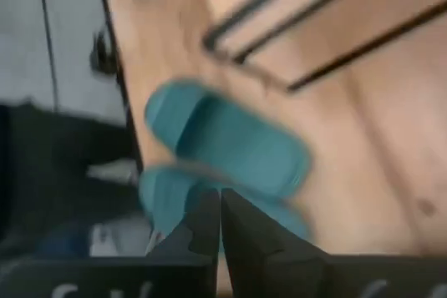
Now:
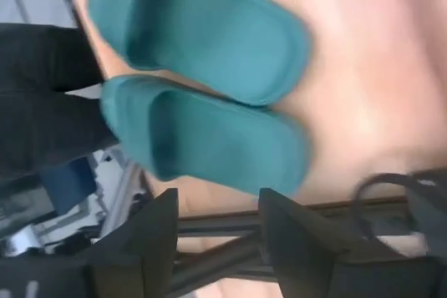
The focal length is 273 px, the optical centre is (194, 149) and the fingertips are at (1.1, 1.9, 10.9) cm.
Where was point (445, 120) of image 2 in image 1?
[407, 225]
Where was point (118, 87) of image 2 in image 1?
[160, 170]
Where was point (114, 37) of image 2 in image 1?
[166, 136]
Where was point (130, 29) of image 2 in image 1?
[183, 133]
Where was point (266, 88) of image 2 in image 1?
[277, 185]
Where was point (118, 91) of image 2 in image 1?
[158, 174]
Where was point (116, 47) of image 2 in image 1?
[167, 143]
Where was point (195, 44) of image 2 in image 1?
[226, 148]
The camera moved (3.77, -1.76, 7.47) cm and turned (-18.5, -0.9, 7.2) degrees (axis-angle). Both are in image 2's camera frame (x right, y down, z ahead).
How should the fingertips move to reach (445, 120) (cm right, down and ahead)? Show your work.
Same point in image 1: (407, 225)
Lens distortion: small
Without the rotation = (407, 225) rotated by (18.5, 0.9, -7.2) degrees = (412, 108)
Parallax in x = 412 - 445 = -33 px
Pixels from centre = 412 - 194 = 218 px
Depth = (focal length * move right - pixels from centre * move ahead) / parallax = (273 * 3.77 - 218 * 7.47) / (-33) = (1029.21 - 1628.46) / (-33) = -599.25 / (-33) = 18.2 cm
Right of the camera ~ 17.0 cm
Down from the camera ~ -2.0 cm
From the fingertips = (right, down, depth) - fingertips = (17.0, -2.0, 18.2) - (1.1, 1.9, 10.9) = (15.9, -3.9, 7.3) cm
Between the fingers? no
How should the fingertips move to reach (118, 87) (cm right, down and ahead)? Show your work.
Same point in image 1: (160, 170)
Lens distortion: small
Without the rotation = (160, 170) rotated by (18.5, 0.9, -7.2) degrees = (161, 85)
Parallax in x = 161 - 118 = 43 px
Pixels from centre = 161 - 194 = -33 px
Depth = (focal length * move right - pixels from centre * move ahead) / parallax = (273 * 3.77 - (-33) * 7.47) / 43 = (1029.21 - (-246.51)) / 43 = 1275.72 / 43 = 29.7 cm
Right of the camera = (x - centre x) * depth / focal length = (118 - 194) * 29.7 / 273 = -8.3 cm
Down from the camera = (y - centre y) * depth / focal length = (87 - 149) * 29.7 / 273 = -6.7 cm
From the fingertips = (right, down, depth) - fingertips = (-8.3, -6.7, 29.7) - (1.1, 1.9, 10.9) = (-9.4, -8.6, 18.8) cm
Between the fingers? no
